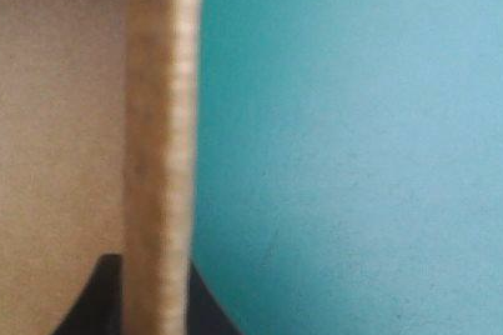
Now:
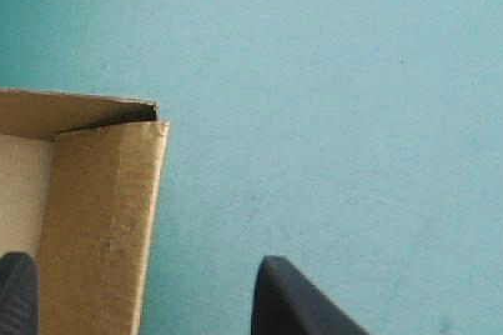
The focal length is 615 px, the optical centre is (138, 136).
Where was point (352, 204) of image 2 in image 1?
out of view
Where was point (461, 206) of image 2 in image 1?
out of view
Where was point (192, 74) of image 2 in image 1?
[348, 189]
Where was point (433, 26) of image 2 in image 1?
out of view
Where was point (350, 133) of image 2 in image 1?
out of view
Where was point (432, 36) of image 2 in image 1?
out of view
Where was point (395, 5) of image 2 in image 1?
out of view
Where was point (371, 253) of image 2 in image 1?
out of view
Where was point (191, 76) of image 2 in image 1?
[346, 192]
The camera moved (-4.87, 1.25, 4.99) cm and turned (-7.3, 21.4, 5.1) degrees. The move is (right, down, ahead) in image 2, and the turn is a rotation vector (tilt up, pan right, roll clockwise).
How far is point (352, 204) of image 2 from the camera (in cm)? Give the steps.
Same point in image 1: out of view, so can't triangulate
Depth ≈ 33.6 cm
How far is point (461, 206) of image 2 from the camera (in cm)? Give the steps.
Same point in image 1: out of view, so can't triangulate
Depth ≈ 33.7 cm
